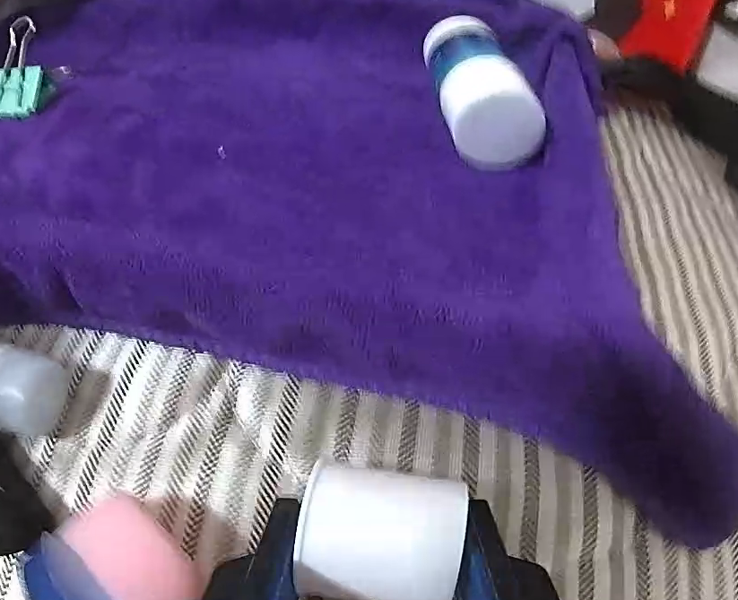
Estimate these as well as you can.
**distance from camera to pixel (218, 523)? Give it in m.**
Around 0.118 metres

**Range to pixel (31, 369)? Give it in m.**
Around 0.122 metres

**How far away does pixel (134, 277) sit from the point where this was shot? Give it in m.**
Around 0.127 metres

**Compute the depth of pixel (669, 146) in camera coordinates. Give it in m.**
Around 0.245 metres

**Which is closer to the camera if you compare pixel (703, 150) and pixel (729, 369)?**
Pixel (729, 369)

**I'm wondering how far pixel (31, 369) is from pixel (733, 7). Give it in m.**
Around 0.353 metres

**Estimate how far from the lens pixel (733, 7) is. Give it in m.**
Around 0.223 metres

